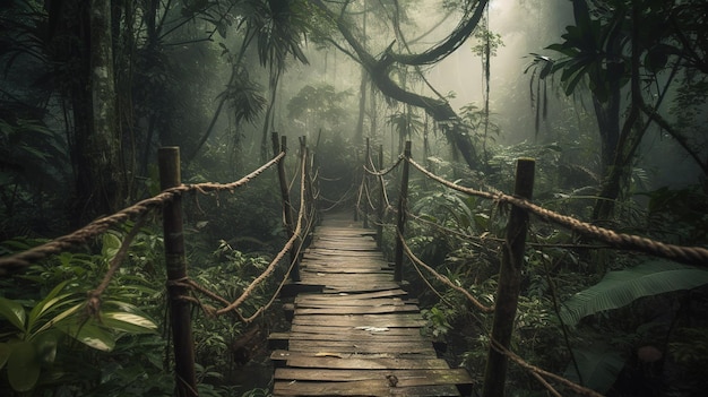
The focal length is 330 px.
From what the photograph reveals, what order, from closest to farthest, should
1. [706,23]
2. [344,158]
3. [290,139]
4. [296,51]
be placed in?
[706,23], [296,51], [344,158], [290,139]

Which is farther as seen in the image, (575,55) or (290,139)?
(290,139)

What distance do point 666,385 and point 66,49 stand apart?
7843 mm

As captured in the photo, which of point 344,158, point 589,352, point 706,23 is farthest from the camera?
point 344,158

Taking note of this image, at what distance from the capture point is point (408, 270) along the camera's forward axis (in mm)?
6043

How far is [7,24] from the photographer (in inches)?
212

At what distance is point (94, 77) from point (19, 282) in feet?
8.09

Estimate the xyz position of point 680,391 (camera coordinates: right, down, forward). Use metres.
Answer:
(3.08, 1.83, 3.14)

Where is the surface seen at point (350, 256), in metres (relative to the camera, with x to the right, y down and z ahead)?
(-0.06, 0.92, 5.33)

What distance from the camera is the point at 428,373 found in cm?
240

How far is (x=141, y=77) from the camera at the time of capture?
25.2 feet

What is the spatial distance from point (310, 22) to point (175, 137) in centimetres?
515

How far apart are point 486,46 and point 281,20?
4.73 meters

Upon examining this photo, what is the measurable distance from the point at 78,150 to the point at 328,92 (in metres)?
11.3

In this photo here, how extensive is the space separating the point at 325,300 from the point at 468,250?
2343mm

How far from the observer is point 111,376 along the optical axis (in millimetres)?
1898

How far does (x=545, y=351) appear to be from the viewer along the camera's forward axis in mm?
3389

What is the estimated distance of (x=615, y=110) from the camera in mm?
6816

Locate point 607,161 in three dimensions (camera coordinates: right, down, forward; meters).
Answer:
(5.29, -0.78, 6.94)

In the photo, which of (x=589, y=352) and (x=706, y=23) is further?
(x=706, y=23)

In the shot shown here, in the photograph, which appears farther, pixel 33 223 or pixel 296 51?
pixel 296 51

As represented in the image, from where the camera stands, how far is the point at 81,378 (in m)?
1.53

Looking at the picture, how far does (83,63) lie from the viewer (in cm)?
432
